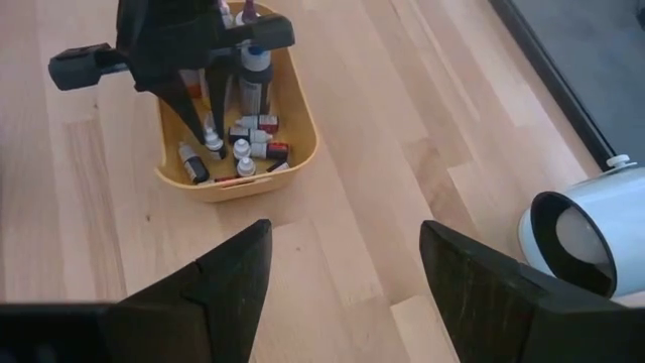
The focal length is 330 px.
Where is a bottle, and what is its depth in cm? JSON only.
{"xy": [265, 122], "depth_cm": 37.0}
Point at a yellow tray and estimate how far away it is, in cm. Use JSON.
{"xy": [296, 134], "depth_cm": 35.6}
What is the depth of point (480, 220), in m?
0.40
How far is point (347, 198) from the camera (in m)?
0.38
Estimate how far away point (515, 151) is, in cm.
44.9
